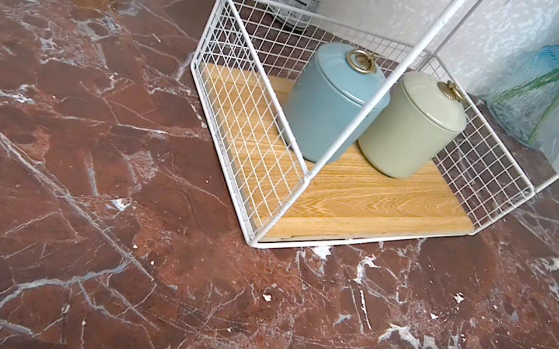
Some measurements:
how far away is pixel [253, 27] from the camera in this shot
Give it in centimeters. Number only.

51.6

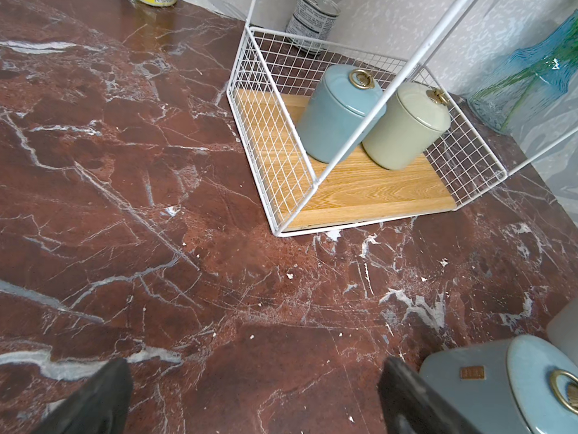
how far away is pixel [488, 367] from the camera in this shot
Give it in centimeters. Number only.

22.1

